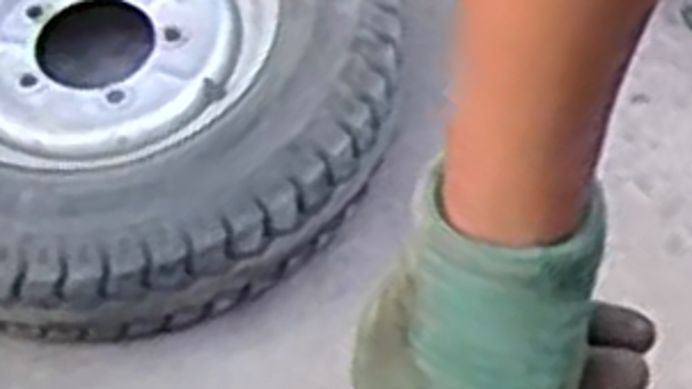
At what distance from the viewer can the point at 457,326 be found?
505 mm

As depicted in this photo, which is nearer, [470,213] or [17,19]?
[470,213]

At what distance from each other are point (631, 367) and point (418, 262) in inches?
3.44

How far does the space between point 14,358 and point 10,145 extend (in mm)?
176

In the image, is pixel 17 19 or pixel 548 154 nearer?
pixel 548 154

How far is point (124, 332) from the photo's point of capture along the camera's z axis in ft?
4.30

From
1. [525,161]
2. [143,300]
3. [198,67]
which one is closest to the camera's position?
[525,161]

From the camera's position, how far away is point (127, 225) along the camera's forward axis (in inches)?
49.36

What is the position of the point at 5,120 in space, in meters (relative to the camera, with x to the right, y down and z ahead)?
(-0.289, -0.063, 1.372)

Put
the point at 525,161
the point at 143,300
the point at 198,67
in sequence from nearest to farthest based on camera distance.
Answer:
the point at 525,161 → the point at 143,300 → the point at 198,67

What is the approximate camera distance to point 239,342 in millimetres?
1321

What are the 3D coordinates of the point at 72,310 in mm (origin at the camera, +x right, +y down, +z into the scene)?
(-217, 92, 1288)

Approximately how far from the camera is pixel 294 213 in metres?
1.30

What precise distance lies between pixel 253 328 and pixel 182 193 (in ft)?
0.42

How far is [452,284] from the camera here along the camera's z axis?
1.656ft

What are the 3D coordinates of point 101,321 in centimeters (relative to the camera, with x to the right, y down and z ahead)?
(-19.5, 10.2, 130.1)

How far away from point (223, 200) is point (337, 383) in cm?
17.0

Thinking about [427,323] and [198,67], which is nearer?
[427,323]

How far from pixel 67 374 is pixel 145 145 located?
19.9 cm

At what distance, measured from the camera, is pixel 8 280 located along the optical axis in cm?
125.6

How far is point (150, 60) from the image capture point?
1.43m

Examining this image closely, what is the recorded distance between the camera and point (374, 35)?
138.4 centimetres

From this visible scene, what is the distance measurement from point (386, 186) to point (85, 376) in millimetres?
300
